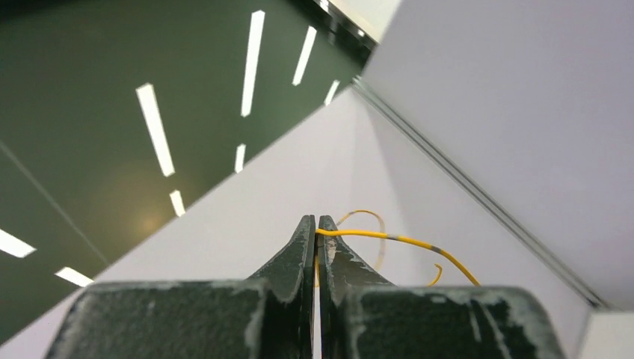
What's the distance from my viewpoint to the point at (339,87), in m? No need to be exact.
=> 1.10m
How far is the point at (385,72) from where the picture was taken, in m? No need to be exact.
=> 0.95m
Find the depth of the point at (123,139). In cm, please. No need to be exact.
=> 82cm
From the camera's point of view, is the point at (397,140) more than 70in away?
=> no
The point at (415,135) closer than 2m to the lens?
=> yes
